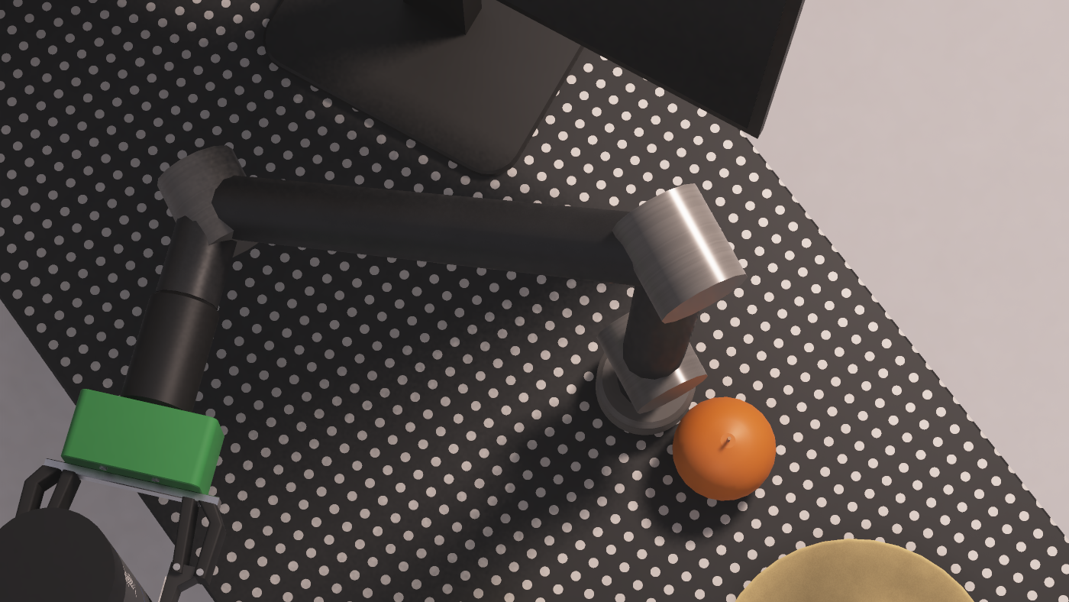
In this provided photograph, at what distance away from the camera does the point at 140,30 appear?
1721 millimetres

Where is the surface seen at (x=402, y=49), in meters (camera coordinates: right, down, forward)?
(-0.101, -0.192, 1.707)

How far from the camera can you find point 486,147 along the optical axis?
5.542 feet

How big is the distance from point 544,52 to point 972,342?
82.4 centimetres

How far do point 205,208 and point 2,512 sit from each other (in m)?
0.959

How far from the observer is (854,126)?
7.904 feet

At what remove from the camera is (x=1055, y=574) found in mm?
1626

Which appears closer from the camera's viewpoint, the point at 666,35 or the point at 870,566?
the point at 666,35

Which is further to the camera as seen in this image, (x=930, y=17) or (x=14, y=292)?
(x=930, y=17)

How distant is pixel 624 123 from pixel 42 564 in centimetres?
63.3

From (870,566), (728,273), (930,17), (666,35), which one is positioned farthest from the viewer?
(930,17)

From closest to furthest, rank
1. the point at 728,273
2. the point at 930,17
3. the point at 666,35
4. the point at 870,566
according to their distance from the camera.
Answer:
the point at 728,273 < the point at 666,35 < the point at 870,566 < the point at 930,17

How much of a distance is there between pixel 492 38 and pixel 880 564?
1.608 ft

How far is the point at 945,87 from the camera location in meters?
2.419

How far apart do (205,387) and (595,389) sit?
28.9cm

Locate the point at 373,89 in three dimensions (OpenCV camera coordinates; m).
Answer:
(-0.123, -0.160, 1.700)

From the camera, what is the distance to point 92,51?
1.717 meters

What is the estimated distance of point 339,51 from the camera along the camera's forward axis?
1707 millimetres

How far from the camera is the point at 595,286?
1675 mm

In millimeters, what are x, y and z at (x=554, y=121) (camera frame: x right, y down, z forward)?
(15, -136, 1704)

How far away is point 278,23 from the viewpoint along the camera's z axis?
5.617 feet

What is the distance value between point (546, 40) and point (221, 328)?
329mm

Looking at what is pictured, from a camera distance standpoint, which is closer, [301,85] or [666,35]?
[666,35]
